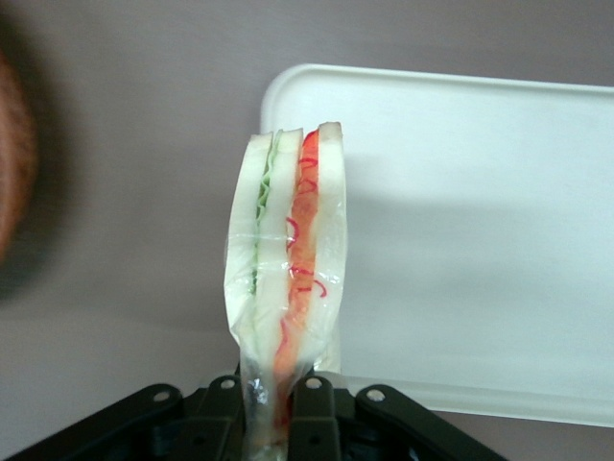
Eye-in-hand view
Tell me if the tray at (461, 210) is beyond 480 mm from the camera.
No
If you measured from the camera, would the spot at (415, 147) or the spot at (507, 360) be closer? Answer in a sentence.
The spot at (415, 147) is nearer the lens.
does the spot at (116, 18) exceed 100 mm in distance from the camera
Yes
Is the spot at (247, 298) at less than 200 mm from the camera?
Yes
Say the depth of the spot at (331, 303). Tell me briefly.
Approximately 138 mm.
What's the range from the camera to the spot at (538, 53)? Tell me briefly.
Around 251 mm.
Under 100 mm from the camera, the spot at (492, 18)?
No
